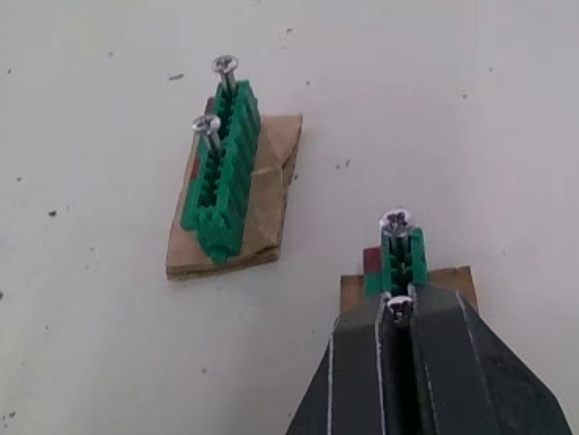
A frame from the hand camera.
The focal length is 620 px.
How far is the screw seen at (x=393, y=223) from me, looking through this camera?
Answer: 10.0 cm from the camera.
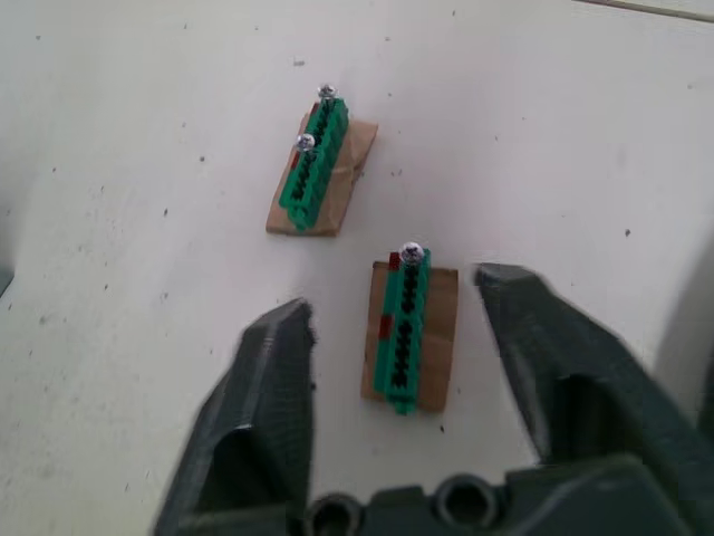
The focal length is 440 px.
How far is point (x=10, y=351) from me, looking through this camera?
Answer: 13.2 cm from the camera.
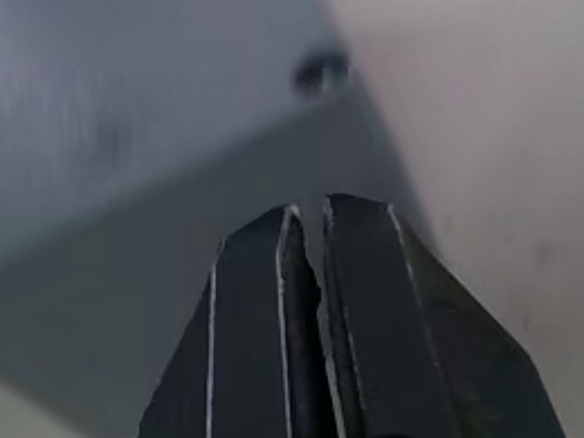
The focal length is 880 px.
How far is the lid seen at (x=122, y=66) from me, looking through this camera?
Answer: 11.2 cm from the camera.
